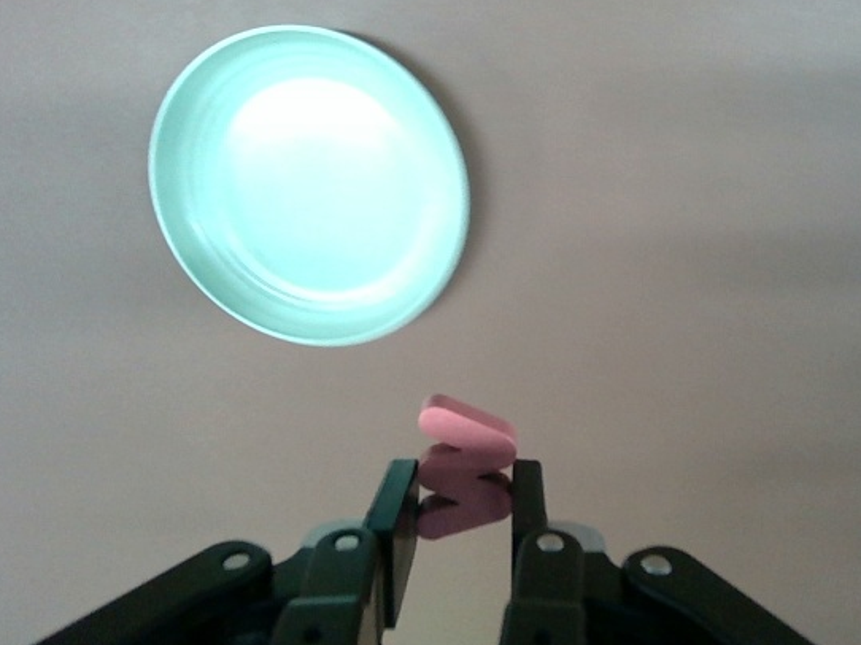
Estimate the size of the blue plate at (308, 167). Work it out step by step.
True size ≈ 19.8 cm
Edge pixels: (189, 65), (427, 304)
Apparent size = √((427 − 189)² + (304 − 65)²) = 337 px
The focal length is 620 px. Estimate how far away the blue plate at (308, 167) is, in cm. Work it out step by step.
Depth = focal length × true size / apparent size = 620 × 19.8 / 337 = 36.4 cm
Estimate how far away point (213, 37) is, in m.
0.38
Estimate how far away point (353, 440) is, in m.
0.47
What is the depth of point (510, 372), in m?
0.44
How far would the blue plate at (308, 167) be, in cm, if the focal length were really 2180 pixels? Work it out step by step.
Depth = focal length × true size / apparent size = 2180 × 19.8 / 337 = 128.1 cm
